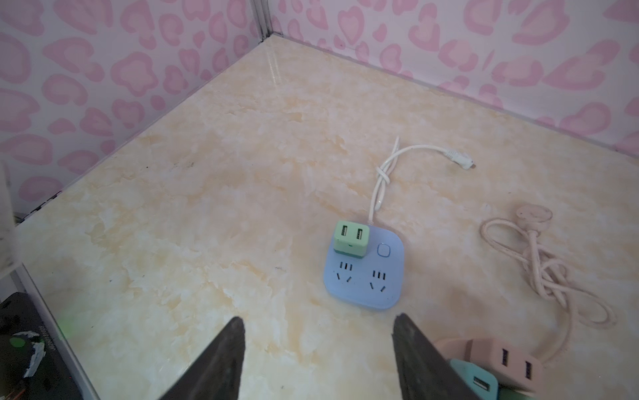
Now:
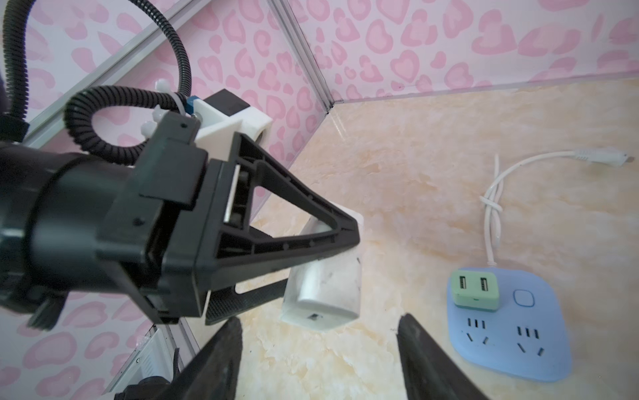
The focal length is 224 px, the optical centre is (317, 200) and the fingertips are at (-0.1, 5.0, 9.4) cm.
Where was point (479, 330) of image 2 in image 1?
[346, 271]
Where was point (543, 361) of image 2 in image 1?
[382, 295]
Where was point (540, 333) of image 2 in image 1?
[387, 276]
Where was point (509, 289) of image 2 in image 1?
[375, 243]
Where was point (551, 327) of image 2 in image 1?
[394, 273]
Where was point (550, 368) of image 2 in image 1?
[385, 300]
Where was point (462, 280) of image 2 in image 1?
[344, 228]
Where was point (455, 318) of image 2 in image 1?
[332, 261]
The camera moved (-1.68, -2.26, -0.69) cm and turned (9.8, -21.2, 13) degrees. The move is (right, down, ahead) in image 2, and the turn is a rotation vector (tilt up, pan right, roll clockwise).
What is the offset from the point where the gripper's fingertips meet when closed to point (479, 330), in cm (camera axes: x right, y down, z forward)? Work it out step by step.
Match in image 1: (346, 271)
Lens distortion: small, but non-square pixels can throw off triangulation
Estimated depth ≈ 24.0 cm
Right of the camera ≈ 17.4 cm
Down from the camera ≈ 13.0 cm
Offset = (right, down, depth) - fingertips = (17.4, 13.0, 24.0) - (-0.1, 5.0, 9.4) = (17.5, 8.0, 14.6) cm
Between the fingers? no
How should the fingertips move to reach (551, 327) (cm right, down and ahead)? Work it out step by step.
Match in image 1: (394, 273)
Lens distortion: small, but non-square pixels can throw off triangulation
Estimated depth ≈ 21.6 cm
Right of the camera ≈ 22.7 cm
Down from the camera ≈ 11.4 cm
Offset = (right, down, depth) - fingertips = (22.7, 11.4, 21.6) - (-0.1, 5.0, 9.4) = (22.8, 6.4, 12.2) cm
Between the fingers? no
